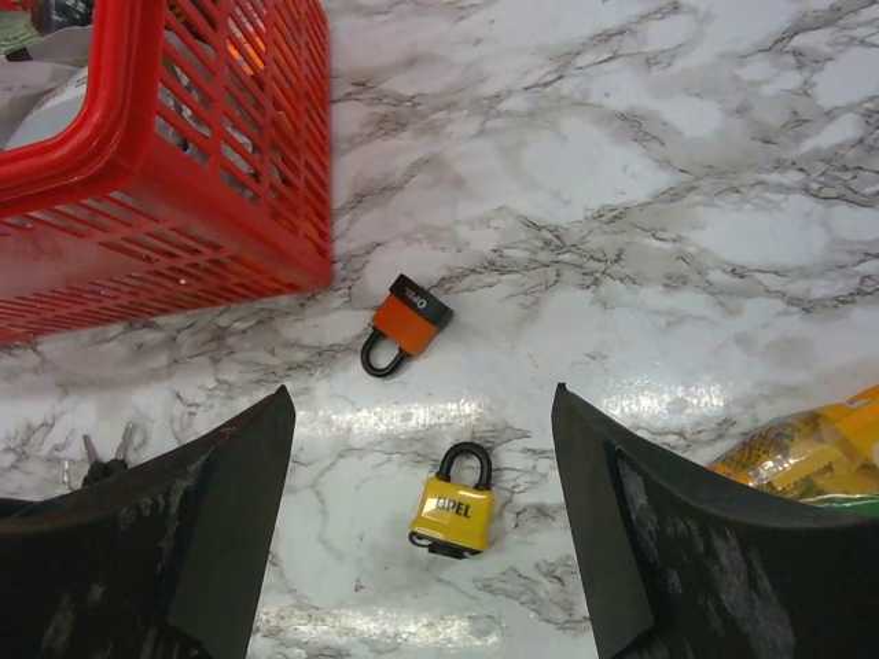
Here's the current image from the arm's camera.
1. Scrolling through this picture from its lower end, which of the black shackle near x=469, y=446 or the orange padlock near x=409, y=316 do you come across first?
The black shackle
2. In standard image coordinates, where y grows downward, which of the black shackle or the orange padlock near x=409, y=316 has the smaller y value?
The orange padlock
